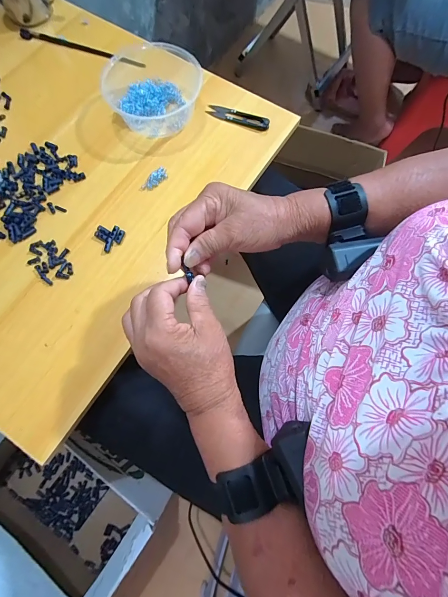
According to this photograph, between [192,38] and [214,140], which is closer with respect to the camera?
[214,140]

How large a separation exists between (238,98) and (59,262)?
38.0cm

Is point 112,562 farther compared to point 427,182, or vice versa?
point 112,562

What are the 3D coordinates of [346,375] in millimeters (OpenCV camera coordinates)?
(86, 54, 211)

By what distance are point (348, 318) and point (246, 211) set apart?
128 mm

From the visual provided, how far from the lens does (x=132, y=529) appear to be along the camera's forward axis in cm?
58.2

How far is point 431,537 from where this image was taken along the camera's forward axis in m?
0.142

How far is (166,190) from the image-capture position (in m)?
0.442

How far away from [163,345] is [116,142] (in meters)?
0.369

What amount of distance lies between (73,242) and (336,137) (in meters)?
0.734

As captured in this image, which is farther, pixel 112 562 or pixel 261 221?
pixel 112 562

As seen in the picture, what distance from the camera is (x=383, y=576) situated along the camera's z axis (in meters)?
0.156

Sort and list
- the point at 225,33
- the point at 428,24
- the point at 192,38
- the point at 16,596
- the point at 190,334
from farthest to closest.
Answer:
the point at 225,33, the point at 192,38, the point at 428,24, the point at 16,596, the point at 190,334

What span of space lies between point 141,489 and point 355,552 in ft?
1.576

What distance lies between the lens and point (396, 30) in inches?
28.81

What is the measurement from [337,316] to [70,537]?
88.5 centimetres

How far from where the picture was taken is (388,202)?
288 mm

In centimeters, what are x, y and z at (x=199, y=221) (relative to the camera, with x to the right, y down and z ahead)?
(-2.2, -7.2, 28.1)

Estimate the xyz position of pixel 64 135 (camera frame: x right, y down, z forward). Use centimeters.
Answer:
(-24.6, -25.1, 46.6)

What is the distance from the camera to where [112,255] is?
0.410m

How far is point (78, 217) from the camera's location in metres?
0.428

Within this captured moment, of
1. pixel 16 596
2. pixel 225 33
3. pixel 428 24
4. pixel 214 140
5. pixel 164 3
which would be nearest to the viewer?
pixel 214 140

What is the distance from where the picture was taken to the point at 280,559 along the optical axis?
21.2 cm
